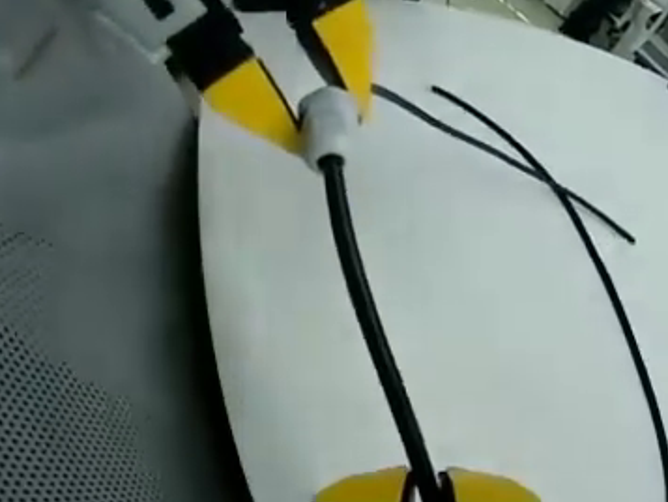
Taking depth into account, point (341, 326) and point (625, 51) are three hundred nine centimetres apart.
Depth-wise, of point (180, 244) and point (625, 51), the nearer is point (180, 244).
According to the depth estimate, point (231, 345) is twenty-one centimetres from the camera.
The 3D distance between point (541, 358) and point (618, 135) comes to forty centimetres.
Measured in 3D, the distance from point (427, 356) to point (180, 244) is eighteen centimetres.
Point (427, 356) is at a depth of twenty-two centimetres.
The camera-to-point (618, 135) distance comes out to forty-three centimetres.
